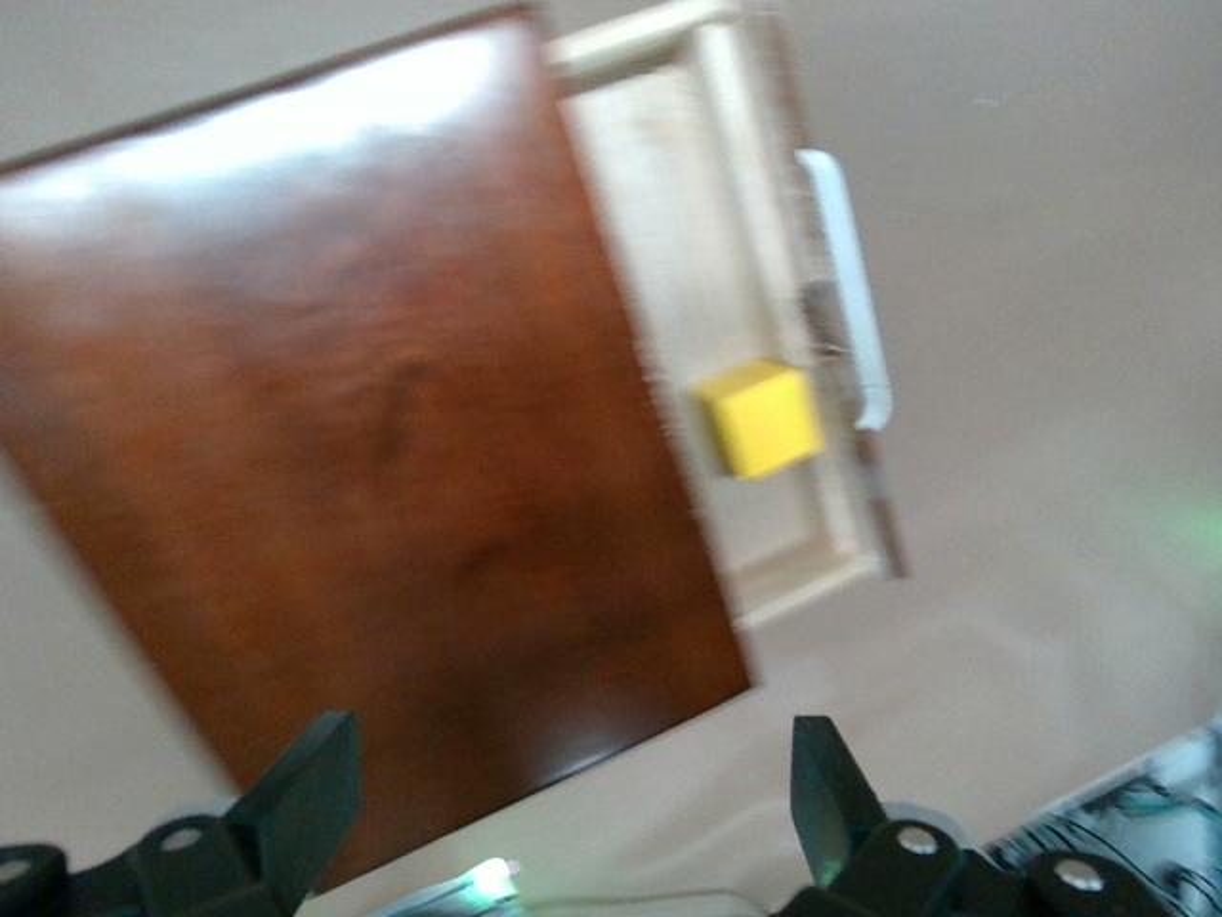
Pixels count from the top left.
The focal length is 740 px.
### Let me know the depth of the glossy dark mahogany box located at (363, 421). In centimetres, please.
31.1

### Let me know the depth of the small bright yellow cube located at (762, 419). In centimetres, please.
41.2

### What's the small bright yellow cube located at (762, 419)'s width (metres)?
0.060

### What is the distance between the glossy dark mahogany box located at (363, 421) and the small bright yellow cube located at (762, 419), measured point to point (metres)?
0.213

